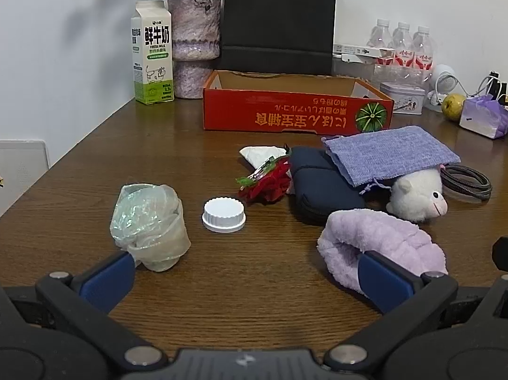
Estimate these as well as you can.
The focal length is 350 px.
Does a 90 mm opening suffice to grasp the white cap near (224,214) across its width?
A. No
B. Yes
B
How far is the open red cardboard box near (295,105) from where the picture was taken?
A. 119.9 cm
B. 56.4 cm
B
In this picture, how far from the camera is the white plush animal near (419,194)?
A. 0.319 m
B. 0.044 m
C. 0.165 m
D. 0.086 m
A
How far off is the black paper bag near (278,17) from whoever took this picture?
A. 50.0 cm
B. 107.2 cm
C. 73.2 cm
C
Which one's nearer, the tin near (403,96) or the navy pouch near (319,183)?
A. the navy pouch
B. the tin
A
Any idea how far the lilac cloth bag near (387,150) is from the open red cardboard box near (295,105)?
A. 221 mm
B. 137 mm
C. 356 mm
A
